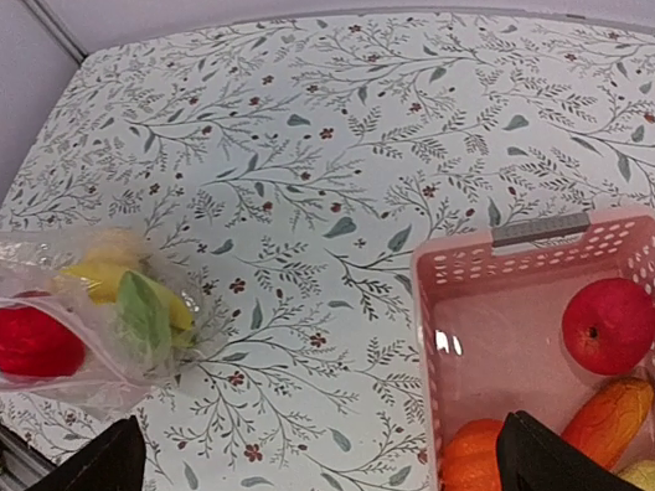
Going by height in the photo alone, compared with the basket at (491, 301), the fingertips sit lower.
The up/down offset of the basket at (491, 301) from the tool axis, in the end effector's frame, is 119 mm down.
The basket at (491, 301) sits 296 mm from the gripper's fingertips.
